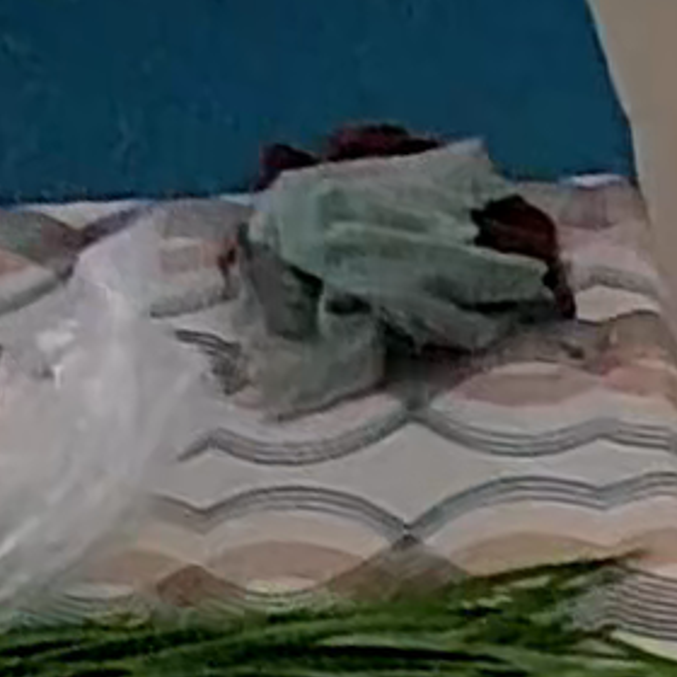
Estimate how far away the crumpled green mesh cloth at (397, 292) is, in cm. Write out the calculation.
Opposite edges: (235, 306), (552, 226)
Actual size ≈ 12.6 cm
Size in pixels = √((552 - 235)² + (306 - 226)²) = 327 px
Focal length ≈ 1740 px
Distance from the camera = focal length · actual size / size in pixels = 1740 · 12.6 / 327 = 67.0 cm
